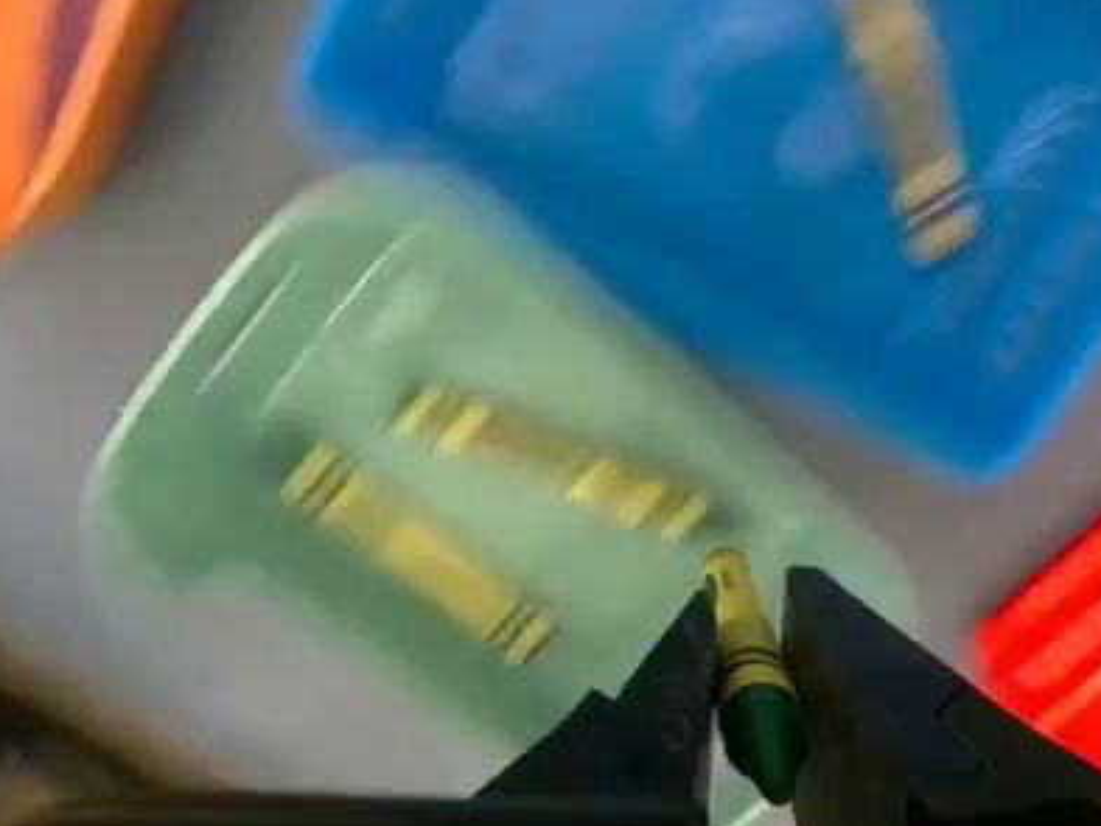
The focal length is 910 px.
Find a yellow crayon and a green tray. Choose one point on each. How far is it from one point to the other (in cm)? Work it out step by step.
Yellow crayon: at (326, 491), depth ≈ 23.0 cm
Green tray: at (388, 292), depth ≈ 21.7 cm
Gap in the image plane ≈ 5.2 cm
Depth gap = 23.0 − 21.7 = 1.3 cm
Distance = √(gap in the image plane² + depth gap²) = √(5.2² + 1.3²) = 5.4 cm
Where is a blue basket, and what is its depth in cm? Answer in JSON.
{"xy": [620, 74], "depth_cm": 20.3}
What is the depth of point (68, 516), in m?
0.239
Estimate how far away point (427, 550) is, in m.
0.237
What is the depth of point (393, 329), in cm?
22.1
